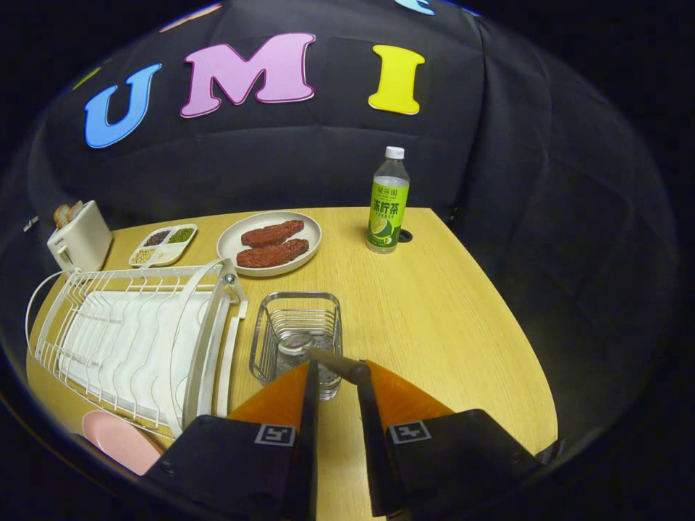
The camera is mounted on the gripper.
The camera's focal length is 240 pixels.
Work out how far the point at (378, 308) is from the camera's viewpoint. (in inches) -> ~12.7 in
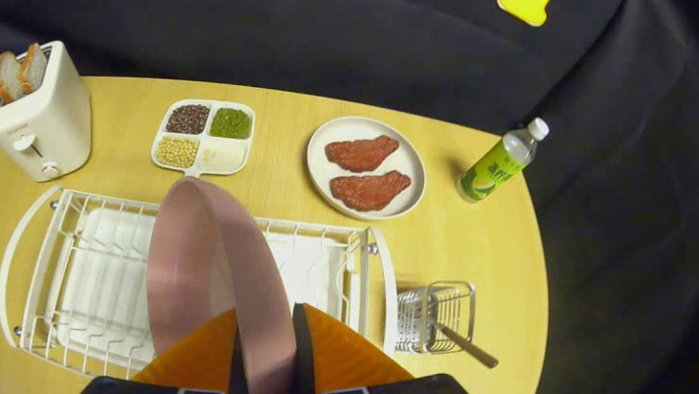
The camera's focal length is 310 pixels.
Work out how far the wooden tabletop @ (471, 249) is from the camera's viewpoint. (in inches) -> ~19.8 in
